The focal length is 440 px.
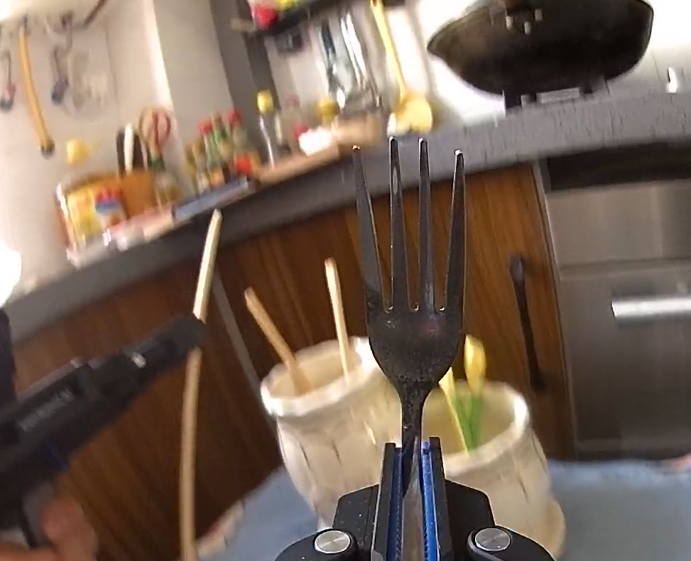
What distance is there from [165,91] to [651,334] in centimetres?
112.6

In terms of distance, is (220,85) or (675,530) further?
(220,85)

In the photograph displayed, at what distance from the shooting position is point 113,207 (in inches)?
36.10

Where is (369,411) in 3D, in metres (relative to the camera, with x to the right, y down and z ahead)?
(0.013, 0.076, 0.247)

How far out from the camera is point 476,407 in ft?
0.808

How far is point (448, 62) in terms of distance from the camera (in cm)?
59.4

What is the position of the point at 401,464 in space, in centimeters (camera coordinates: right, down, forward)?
(1.4, 4.8, 10.6)

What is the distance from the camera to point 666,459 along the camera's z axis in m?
0.373

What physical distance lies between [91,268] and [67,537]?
385 millimetres

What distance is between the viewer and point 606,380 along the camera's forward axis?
15.54 inches

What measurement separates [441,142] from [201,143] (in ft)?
2.491

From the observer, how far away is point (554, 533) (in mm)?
221

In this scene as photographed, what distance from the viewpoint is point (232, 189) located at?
0.455 m

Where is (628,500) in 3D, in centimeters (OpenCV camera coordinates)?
(20.0, 15.3, 23.5)

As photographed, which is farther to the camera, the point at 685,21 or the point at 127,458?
the point at 685,21

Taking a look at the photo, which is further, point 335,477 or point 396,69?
point 396,69

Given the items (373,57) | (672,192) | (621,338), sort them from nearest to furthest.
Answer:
(672,192), (621,338), (373,57)

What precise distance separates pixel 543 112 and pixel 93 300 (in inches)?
20.90

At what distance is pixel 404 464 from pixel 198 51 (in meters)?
1.252

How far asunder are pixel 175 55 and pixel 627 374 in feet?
3.914

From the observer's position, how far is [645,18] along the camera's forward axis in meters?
0.426

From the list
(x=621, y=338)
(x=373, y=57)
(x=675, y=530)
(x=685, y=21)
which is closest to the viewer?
(x=675, y=530)

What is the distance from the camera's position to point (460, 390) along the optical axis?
25.5cm
